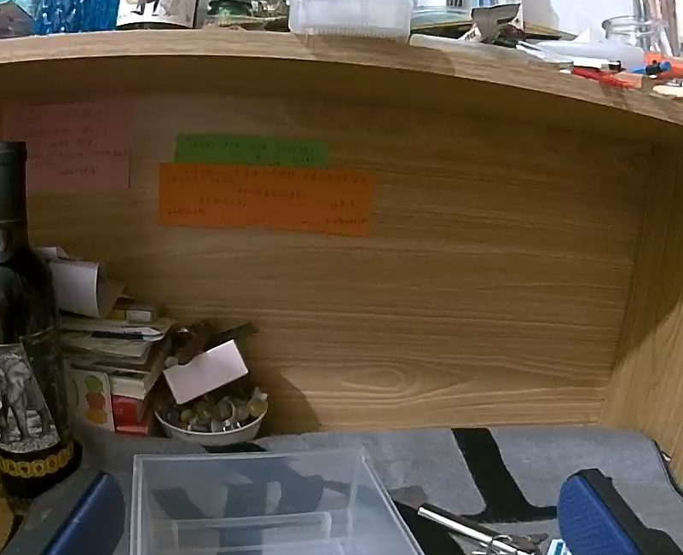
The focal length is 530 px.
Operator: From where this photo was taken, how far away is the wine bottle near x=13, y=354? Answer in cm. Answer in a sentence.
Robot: From the lens, the wine bottle near x=13, y=354 is about 30.4 centimetres away.
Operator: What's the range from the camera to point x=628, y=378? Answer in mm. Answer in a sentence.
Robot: Relative to the camera, point x=628, y=378 sits at a depth of 542 millimetres.
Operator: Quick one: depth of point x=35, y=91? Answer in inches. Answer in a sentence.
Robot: In this image, the depth of point x=35, y=91 is roughly 15.7 inches.
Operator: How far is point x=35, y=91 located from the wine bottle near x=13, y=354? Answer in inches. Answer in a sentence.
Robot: Going straight from point x=35, y=91 to the wine bottle near x=13, y=354 covers 9.8 inches.
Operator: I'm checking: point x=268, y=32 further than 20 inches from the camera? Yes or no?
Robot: No.
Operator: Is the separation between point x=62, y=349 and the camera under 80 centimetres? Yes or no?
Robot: Yes.
